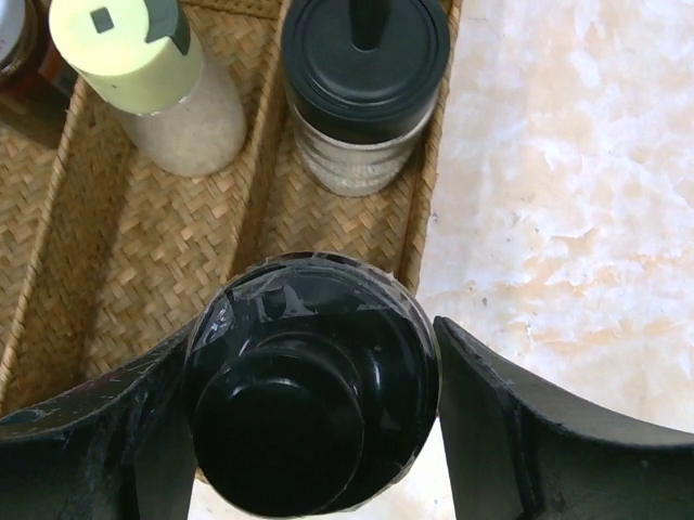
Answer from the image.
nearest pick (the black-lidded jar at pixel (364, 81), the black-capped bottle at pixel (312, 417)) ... The black-capped bottle
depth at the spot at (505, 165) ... 0.281 meters
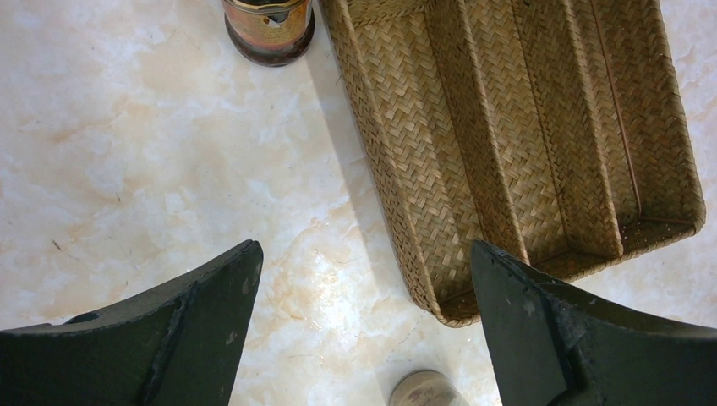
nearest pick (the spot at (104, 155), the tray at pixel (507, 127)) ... The spot at (104, 155)
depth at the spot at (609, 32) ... 0.339 meters
